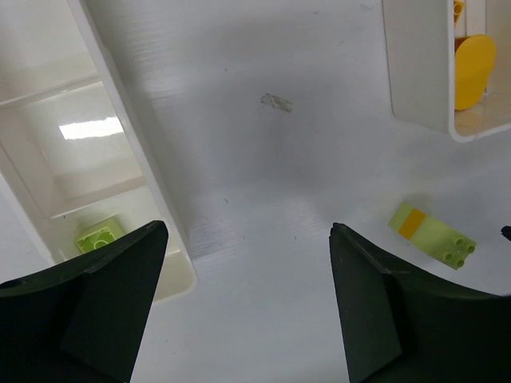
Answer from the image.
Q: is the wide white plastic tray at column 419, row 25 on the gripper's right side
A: Yes.
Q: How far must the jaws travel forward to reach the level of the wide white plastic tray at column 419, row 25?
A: 16.4 centimeters.
